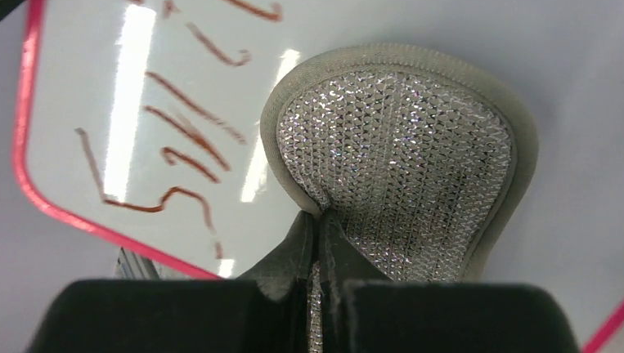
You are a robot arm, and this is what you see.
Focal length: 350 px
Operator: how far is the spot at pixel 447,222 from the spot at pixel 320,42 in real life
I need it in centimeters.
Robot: 8.1 cm.
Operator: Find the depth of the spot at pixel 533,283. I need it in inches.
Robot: 5.7 in.
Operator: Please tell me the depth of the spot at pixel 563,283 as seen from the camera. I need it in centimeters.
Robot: 14.4 cm.
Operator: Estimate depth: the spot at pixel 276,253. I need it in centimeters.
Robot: 9.7 cm.
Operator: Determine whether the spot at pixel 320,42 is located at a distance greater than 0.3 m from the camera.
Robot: No.
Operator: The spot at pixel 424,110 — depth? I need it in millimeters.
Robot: 109 mm.
